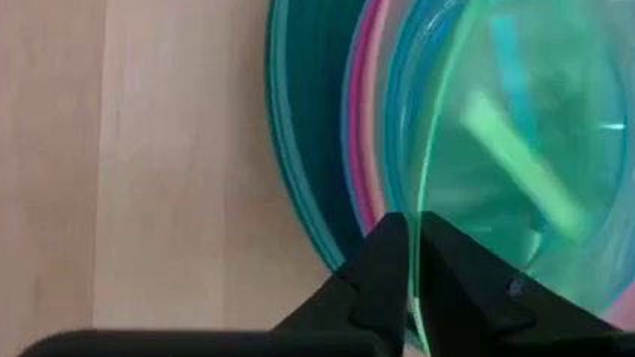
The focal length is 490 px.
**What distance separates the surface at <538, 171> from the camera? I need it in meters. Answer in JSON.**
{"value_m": 0.175}

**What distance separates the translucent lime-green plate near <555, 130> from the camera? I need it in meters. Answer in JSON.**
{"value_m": 0.178}

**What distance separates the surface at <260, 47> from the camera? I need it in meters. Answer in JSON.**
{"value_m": 0.203}

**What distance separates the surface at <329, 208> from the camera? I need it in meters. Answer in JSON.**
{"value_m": 0.159}

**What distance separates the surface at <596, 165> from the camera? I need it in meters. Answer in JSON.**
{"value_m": 0.187}

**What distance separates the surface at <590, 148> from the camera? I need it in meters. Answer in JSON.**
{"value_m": 0.185}

